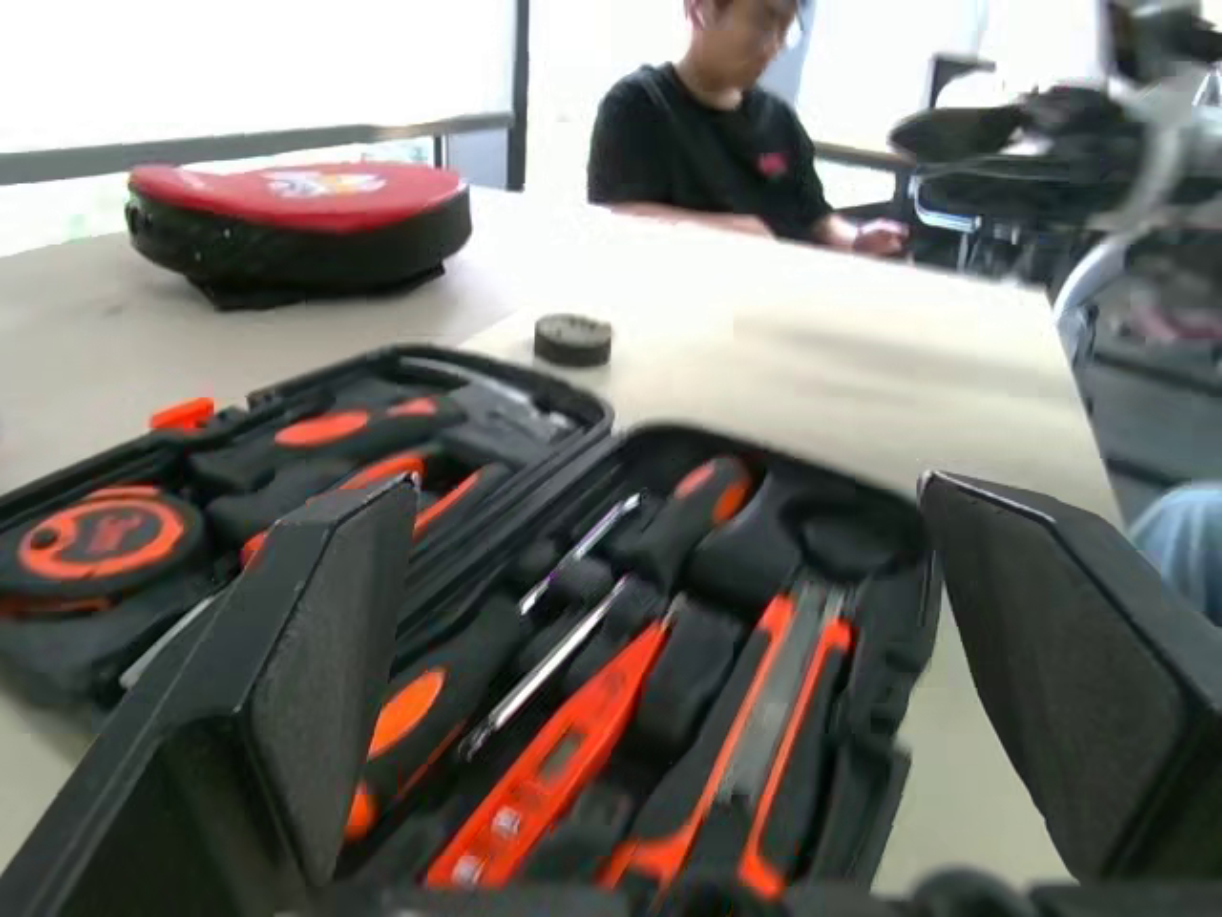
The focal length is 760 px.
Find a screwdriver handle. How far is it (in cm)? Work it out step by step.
Pixel: (715, 491)
Edge pixels: (668, 498), (708, 534)
Size in the image = sqrt((708 - 668)^2 + (534 - 498)^2) = 54 px
True size: about 2.1 cm
Depth = focal length * true size / size in the image = 760 * 2.1 / 54 = 29.6 cm
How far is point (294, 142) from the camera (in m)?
1.026
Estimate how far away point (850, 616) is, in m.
0.249
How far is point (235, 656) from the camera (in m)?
0.062
